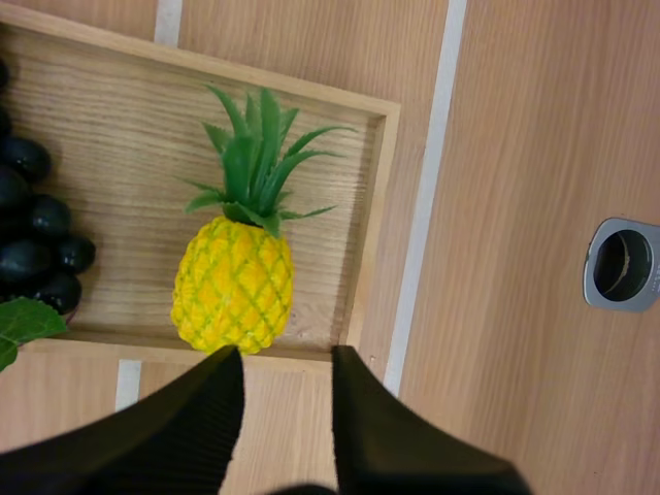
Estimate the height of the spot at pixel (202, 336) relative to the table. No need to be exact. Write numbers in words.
six centimetres

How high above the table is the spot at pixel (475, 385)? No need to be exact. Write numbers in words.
zero centimetres

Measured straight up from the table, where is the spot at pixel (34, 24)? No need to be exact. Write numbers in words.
two centimetres

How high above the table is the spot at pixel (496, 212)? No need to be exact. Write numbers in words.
zero centimetres

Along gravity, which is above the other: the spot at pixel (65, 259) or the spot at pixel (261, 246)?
the spot at pixel (261, 246)

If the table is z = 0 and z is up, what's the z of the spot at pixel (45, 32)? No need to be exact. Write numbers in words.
two centimetres

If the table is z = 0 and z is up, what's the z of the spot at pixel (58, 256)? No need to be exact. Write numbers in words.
three centimetres

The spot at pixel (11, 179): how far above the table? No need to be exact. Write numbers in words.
four centimetres

